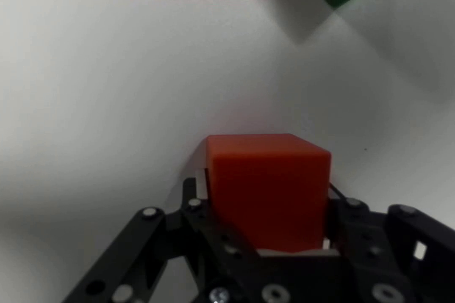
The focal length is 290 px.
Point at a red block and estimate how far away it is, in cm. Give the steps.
Pixel: (268, 169)
Edge pixels: (209, 192), (327, 192)
Apparent size = 327 − 209 = 118 px
Real size ≈ 5.3 cm
Depth = focal length × real size / apparent size = 290 × 5.3 / 118 = 13.0 cm
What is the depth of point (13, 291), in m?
0.177
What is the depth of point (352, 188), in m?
0.180
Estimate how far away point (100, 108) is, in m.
0.166
